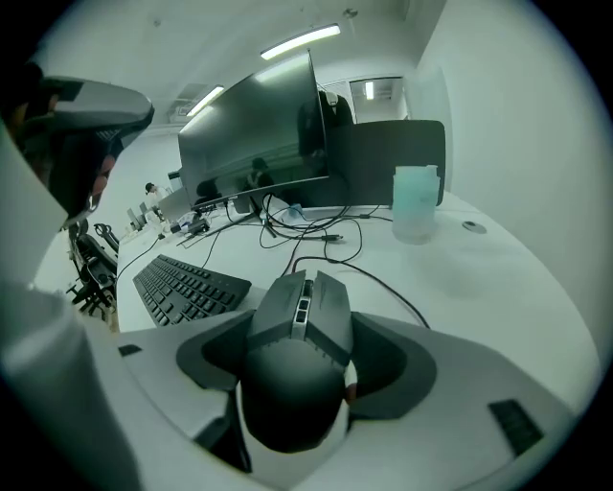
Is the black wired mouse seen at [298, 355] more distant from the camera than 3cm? yep
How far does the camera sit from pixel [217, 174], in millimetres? 407mm
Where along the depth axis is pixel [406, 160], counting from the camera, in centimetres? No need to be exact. 31cm
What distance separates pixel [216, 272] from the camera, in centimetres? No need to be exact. 21cm
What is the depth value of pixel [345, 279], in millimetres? 198mm
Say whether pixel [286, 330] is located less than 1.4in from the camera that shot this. nope
